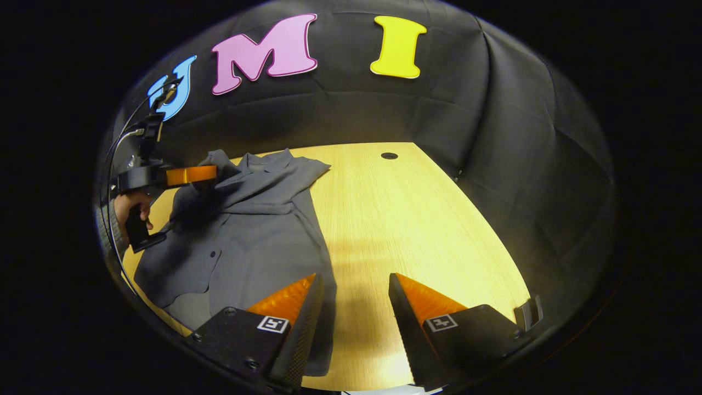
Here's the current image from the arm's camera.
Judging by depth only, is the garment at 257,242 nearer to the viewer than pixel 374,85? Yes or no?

Yes.

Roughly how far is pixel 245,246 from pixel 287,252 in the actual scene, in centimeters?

8.8 centimeters.

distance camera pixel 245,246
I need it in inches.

10.5 inches.

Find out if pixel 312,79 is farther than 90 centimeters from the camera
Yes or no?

No.

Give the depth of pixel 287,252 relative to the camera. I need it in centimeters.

25.9 centimeters.

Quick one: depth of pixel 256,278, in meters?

0.215 meters.

